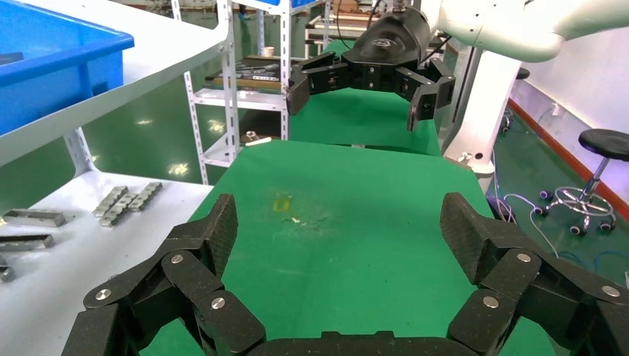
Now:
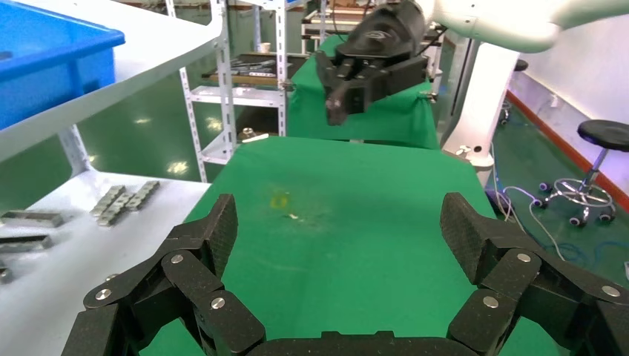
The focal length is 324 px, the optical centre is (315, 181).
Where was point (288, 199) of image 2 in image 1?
[290, 203]
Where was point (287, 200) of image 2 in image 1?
[289, 204]
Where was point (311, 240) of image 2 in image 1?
[313, 243]
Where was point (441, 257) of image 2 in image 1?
[442, 263]
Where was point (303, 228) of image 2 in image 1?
[305, 232]
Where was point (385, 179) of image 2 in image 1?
[386, 184]
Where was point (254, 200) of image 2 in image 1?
[255, 203]
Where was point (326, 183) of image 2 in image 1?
[328, 187]
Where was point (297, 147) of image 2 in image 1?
[300, 151]
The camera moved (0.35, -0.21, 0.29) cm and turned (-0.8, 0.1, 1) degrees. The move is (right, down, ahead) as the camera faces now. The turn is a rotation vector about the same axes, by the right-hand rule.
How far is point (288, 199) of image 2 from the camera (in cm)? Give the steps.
Match in image 1: (290, 203)
Lens distortion: small
Corrected for the turn = (290, 203) rotated by (0.8, -0.1, -1) degrees = (290, 199)
Shift in x = 290 − 288 = 2 px, too small to triangulate
Estimated depth ≈ 69.6 cm
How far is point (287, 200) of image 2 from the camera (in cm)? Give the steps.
Match in image 1: (289, 204)
Lens distortion: small
Corrected for the turn = (289, 204) rotated by (0.8, -0.1, -1) degrees = (289, 200)
Shift in x = 289 − 287 = 2 px, too small to triangulate
Estimated depth ≈ 69.3 cm
